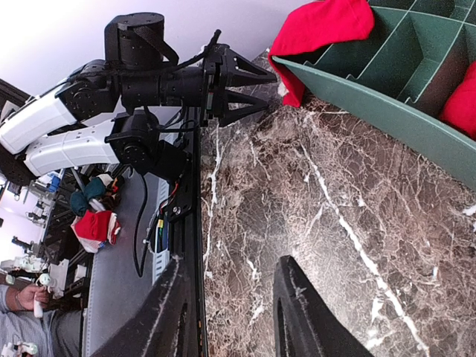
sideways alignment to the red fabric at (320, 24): right: 9.6 cm
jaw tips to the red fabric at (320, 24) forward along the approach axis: 24.6 cm
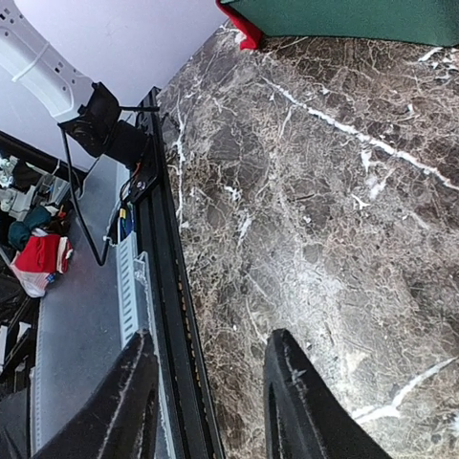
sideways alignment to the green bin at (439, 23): right: 16.8 cm
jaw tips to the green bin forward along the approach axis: 18.0 cm
